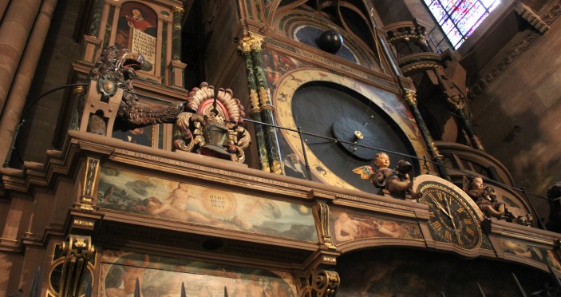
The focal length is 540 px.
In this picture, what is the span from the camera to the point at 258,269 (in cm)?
475

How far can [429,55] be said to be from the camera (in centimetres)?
1243

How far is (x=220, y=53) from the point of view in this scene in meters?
9.38

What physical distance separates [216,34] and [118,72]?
202 inches

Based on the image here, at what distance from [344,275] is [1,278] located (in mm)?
3048

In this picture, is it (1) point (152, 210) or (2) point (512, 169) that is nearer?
(1) point (152, 210)

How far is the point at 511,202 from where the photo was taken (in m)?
9.19

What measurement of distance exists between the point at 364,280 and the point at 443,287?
1106mm

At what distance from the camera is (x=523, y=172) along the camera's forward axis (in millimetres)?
10984

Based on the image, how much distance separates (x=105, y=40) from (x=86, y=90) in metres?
2.89

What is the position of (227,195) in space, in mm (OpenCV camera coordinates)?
(-454, 396, 4578)

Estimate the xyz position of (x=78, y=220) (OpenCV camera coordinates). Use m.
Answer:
(-1.38, 0.49, 3.67)

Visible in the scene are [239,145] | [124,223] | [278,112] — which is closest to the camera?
[124,223]

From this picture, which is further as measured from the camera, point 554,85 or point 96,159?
point 554,85

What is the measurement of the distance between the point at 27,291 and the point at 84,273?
51cm

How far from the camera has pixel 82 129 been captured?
14.1 feet

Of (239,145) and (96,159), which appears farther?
(239,145)

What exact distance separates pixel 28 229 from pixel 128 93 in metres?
1.48

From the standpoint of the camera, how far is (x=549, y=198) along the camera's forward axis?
7125mm

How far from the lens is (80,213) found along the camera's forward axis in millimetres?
3693

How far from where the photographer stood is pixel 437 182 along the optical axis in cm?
629

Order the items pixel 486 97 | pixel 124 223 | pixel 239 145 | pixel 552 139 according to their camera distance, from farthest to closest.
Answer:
pixel 486 97
pixel 552 139
pixel 239 145
pixel 124 223

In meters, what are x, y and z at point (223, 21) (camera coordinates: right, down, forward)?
(-1.04, -2.29, 9.72)
